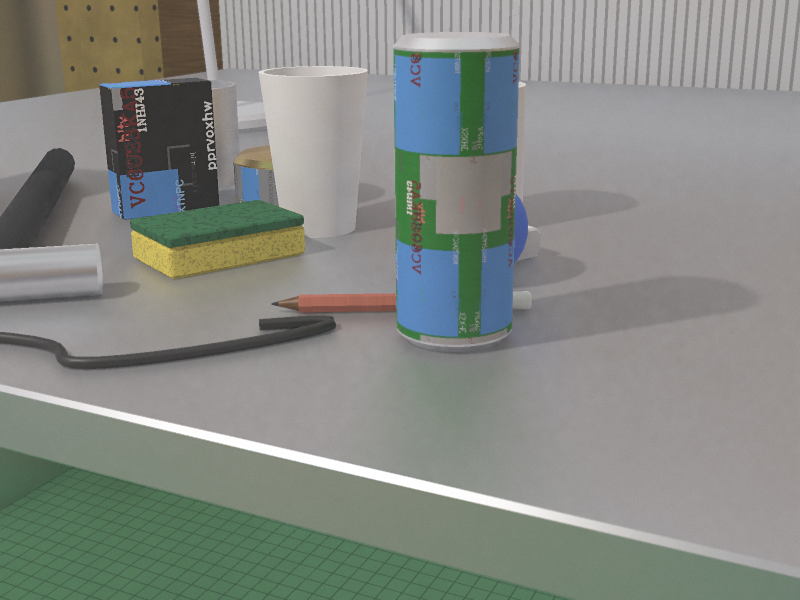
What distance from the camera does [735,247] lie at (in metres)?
0.602

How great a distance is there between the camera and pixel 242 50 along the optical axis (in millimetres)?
1724

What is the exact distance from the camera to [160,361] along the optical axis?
1.415 ft

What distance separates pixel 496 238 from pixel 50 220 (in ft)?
1.250

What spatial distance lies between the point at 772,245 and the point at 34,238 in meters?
0.441

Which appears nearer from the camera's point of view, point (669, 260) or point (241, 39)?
point (669, 260)

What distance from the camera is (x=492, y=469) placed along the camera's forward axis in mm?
338

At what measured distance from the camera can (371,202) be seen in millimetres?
728

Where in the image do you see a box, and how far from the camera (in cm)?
(160, 146), 68.3 cm

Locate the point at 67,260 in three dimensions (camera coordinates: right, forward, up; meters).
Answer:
(-0.169, 0.508, 0.020)

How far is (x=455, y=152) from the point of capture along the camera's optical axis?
410 mm

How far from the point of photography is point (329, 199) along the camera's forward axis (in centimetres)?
62.5

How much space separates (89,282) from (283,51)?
1.247m

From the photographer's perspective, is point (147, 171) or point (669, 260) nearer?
point (669, 260)

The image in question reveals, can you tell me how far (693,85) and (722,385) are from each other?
1.097m

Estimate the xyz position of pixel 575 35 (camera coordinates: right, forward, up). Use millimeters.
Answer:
(256, 1462, 386)

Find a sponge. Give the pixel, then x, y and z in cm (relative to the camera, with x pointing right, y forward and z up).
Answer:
[217, 238], at (-10.2, 55.8, 3.4)

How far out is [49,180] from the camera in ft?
2.295

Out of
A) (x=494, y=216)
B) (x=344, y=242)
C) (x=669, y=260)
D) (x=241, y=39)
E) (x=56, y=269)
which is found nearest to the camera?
(x=494, y=216)
